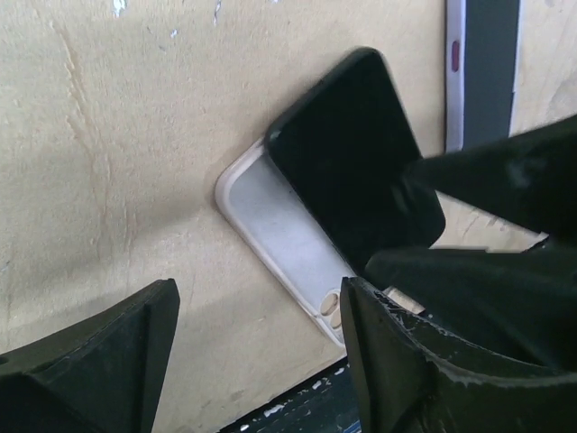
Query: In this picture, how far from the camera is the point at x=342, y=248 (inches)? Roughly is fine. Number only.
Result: 9
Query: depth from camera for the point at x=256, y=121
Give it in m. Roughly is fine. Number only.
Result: 0.19
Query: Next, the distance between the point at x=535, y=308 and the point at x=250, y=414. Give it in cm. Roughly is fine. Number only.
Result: 18
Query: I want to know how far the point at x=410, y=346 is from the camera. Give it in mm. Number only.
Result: 81
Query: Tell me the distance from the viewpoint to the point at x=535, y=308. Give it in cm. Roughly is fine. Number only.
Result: 14
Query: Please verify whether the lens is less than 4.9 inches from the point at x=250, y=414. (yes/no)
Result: No
